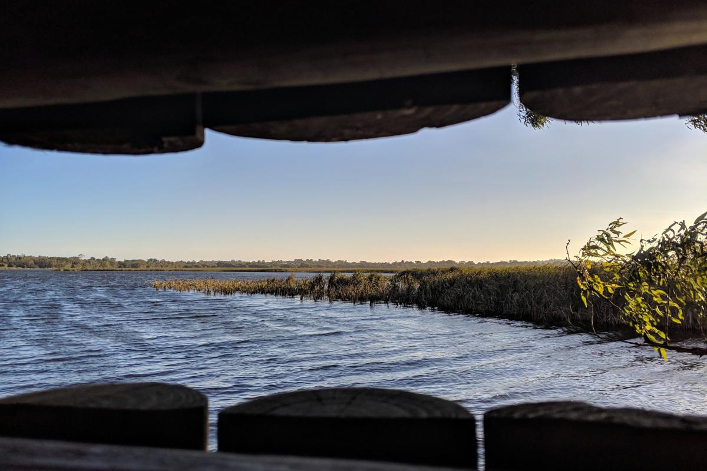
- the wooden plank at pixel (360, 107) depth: 10 in
